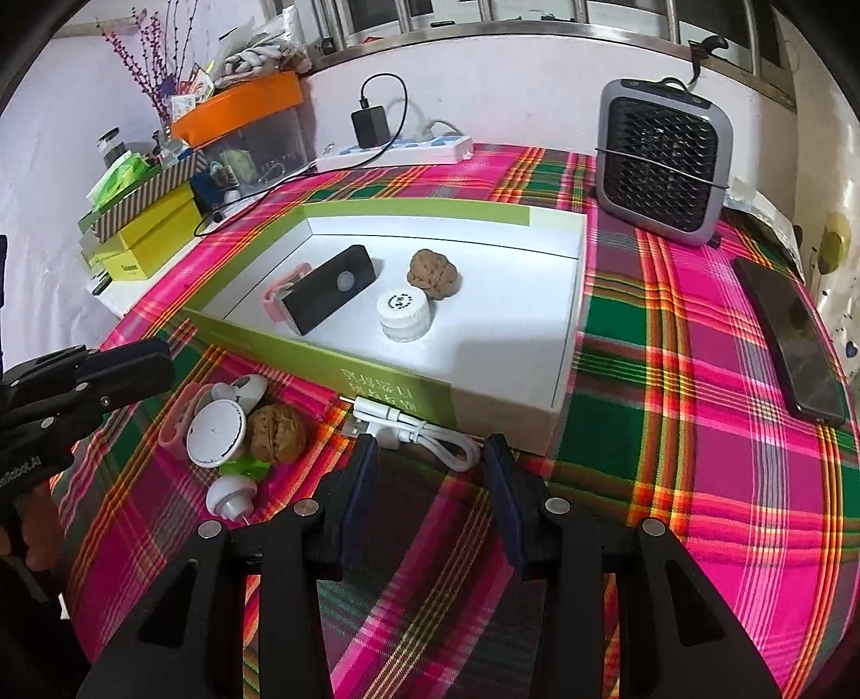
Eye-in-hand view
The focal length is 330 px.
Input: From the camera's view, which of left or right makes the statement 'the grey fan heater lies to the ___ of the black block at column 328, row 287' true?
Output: right
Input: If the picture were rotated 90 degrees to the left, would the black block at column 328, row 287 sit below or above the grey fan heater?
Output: below
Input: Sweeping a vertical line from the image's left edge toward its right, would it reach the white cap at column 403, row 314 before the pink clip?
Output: no
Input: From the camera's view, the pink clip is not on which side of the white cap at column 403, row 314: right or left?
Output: right
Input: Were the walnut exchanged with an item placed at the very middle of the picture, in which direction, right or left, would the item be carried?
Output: left
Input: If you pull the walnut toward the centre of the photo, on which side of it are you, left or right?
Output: right
